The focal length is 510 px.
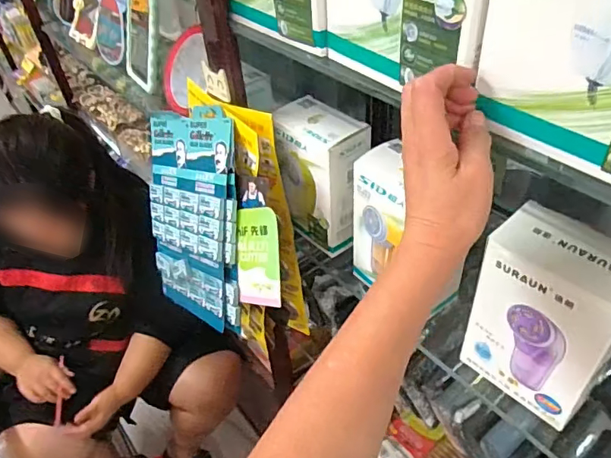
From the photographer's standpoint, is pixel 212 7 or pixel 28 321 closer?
pixel 212 7

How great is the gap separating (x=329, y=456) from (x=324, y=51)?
0.362 meters

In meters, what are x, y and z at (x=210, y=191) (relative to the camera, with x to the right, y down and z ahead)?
(-0.124, -0.049, 0.656)

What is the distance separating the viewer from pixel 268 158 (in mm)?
637

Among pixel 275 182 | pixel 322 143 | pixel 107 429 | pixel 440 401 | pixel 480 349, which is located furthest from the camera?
pixel 107 429

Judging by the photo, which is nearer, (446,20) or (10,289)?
(446,20)

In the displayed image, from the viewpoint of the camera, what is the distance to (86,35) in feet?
4.341

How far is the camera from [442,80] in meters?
0.343

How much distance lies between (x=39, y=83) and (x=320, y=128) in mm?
2075

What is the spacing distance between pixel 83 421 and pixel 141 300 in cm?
28.2

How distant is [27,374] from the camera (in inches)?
42.12

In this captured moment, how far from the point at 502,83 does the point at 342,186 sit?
29.4 centimetres

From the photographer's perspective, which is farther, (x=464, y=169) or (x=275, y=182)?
(x=275, y=182)

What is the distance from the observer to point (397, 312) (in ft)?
1.063

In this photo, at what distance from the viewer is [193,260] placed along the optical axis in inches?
27.89

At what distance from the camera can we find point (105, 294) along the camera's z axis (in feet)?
3.753

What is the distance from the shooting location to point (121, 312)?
117.3 centimetres

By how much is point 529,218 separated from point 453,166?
15.8cm

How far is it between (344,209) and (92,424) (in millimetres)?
804

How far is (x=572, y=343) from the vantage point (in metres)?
0.436

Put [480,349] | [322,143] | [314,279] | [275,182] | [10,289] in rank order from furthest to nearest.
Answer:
[10,289], [314,279], [275,182], [322,143], [480,349]

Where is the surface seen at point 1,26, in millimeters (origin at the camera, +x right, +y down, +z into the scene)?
(-1354, -899, 2190)

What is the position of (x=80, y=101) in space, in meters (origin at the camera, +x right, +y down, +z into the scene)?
(-0.719, -0.409, 1.588)
